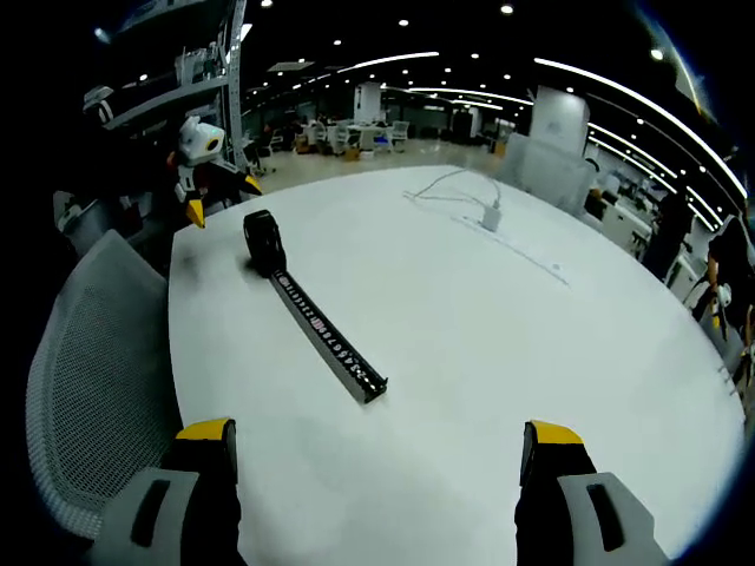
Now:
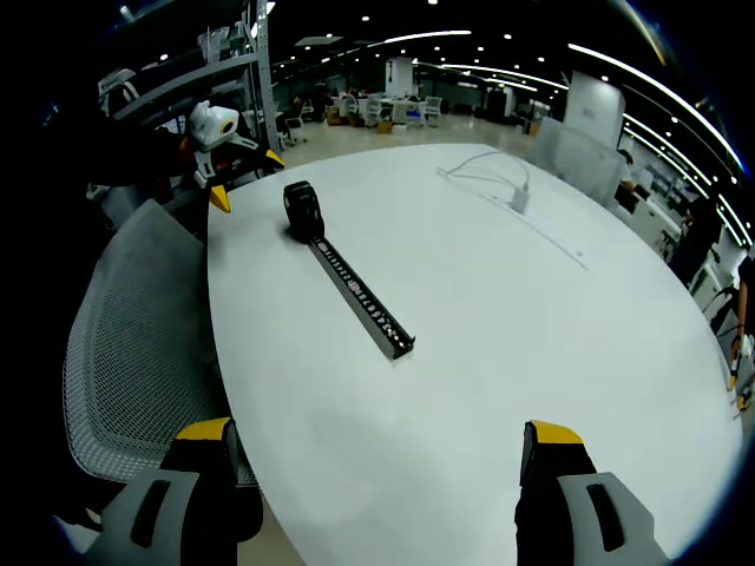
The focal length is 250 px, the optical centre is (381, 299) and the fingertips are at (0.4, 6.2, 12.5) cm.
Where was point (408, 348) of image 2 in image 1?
[380, 390]
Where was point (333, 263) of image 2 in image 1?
[294, 299]
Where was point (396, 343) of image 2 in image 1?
[367, 386]
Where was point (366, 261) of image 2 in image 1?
[331, 294]
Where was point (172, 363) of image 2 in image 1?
[132, 412]
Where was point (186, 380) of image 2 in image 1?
[147, 430]
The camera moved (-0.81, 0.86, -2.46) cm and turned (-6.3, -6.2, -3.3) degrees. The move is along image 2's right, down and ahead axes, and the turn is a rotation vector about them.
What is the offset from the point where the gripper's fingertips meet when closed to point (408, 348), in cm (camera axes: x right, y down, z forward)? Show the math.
Same point in image 1: (380, 390)
Lens distortion: too large to triangulate
Depth by eye ≈ 24.1 cm
Right of the camera = (x - centre x) * depth / focal length = (408 - 381) * 24.1 / 250 = 2.6 cm
Down from the camera = (y - centre y) * depth / focal length = (348 - 299) * 24.1 / 250 = 4.7 cm
From the fingertips = (right, down, depth) - fingertips = (2.6, 4.7, 24.1) - (0.4, 6.2, 12.5) = (2.2, -1.5, 11.6) cm
Between the fingers? no
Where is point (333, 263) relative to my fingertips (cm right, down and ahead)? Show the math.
Same point in image 1: (294, 299)
Lens distortion: small
With the camera's turn undone = (294, 299) rotated by (6.3, 6.2, 3.3) degrees = (324, 268)
Parallax in x = 324 - 333 = -9 px, too small to triangulate
Depth by eye ≈ 31.9 cm
Right of the camera = (x - centre x) * depth / focal length = (333 - 381) * 31.9 / 250 = -6.1 cm
Down from the camera = (y - centre y) * depth / focal length = (263 - 299) * 31.9 / 250 = -4.6 cm
From the fingertips = (right, down, depth) - fingertips = (-6.1, -4.6, 31.9) - (0.4, 6.2, 12.5) = (-6.5, -10.8, 19.4) cm
Between the fingers? no
